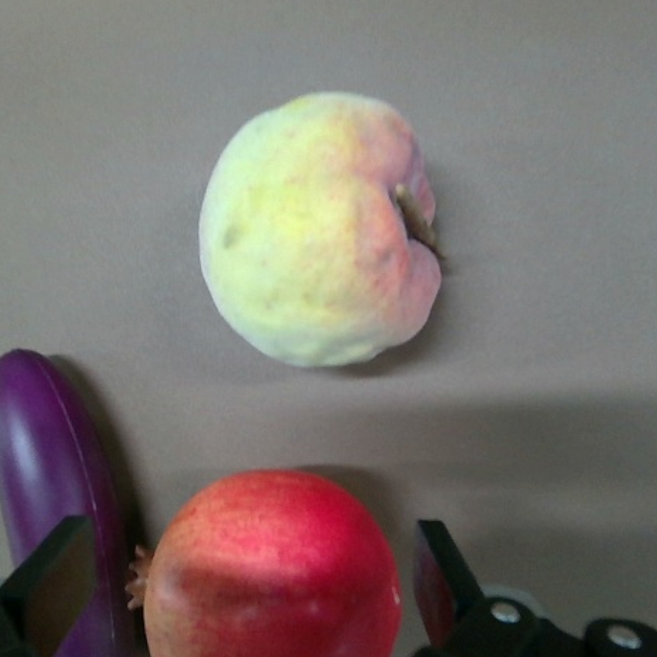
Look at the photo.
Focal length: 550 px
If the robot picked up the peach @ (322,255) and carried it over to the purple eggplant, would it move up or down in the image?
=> Down.
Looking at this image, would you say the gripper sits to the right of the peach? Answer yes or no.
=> No.
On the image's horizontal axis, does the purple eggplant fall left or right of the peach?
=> Left.
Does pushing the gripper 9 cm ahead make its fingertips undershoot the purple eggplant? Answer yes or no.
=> No.
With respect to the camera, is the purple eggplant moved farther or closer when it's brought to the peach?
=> Closer.
